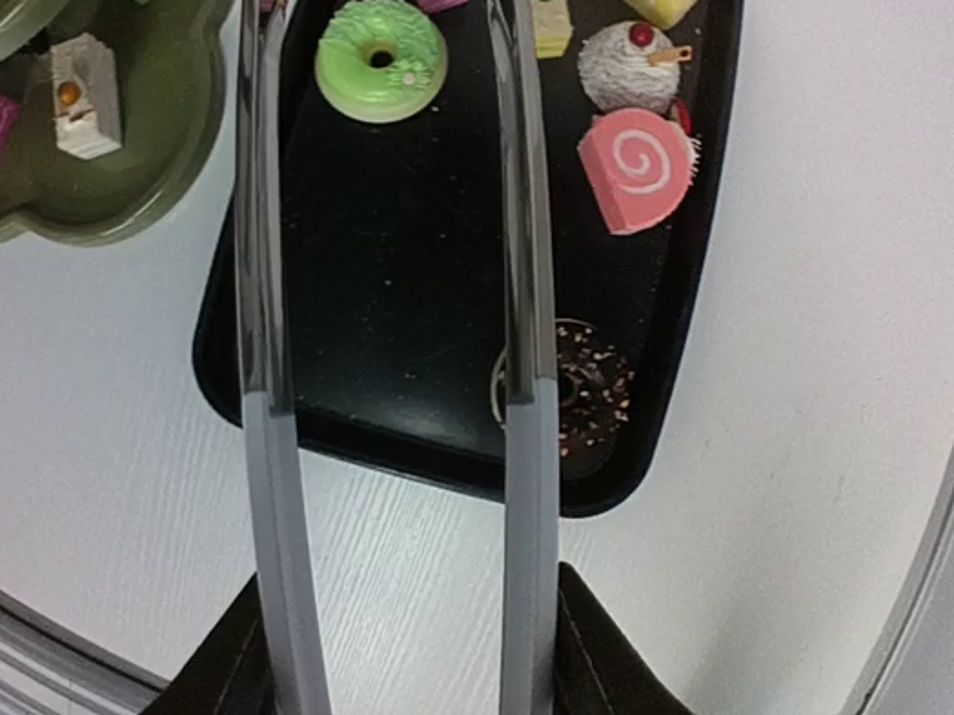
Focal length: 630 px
Taking image rows numbered from the bottom, is the row of the chocolate doughnut @ <596, 373> minus the row of the green doughnut @ <381, 64> positive or negative?
Answer: negative
Which side of the image, left or right, is farther from the pink swirl roll @ <639, 159>?
Answer: left
Would at least one of these be false in the camera view: 'the chocolate doughnut @ <596, 373> is left of the gripper', 'the gripper is right of the chocolate doughnut @ <596, 373>'?
Answer: yes
Splitting the image with a vertical line between the green doughnut @ <381, 64> and the chocolate doughnut @ <596, 373>, is the chocolate doughnut @ <596, 373> in the left or right part?
Answer: right
Which side of the green doughnut @ <381, 64>, right or left in the camera view, faces away from the pink swirl roll @ <639, 159>?
Answer: left
After rotating the image 180 degrees, would the green doughnut @ <381, 64> be shown lower than the chocolate doughnut @ <596, 373>?
Answer: yes
